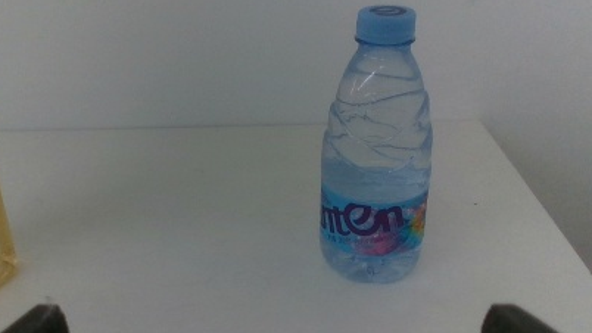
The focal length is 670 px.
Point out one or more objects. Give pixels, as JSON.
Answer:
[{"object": "water bottle", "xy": [374, 155]}]

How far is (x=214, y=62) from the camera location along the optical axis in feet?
2.00

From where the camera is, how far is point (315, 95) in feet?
2.08

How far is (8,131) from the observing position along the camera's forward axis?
2.039 feet

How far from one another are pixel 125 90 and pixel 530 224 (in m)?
0.37

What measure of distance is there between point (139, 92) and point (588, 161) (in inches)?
17.31

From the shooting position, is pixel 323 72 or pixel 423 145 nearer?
pixel 423 145

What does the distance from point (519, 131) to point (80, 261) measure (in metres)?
0.43

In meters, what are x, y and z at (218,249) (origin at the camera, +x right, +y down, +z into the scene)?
(-0.052, 0.056, 0.446)

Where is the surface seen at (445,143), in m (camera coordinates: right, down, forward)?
(0.132, -0.020, 0.608)

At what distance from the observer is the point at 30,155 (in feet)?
1.88

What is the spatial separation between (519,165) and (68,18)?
1.483ft

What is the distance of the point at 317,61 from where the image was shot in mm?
618

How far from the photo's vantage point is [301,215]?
489mm

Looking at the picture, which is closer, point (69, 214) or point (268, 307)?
point (268, 307)

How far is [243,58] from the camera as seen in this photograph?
0.61 m

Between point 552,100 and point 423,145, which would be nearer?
point 423,145

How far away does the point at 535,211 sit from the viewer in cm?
50.5
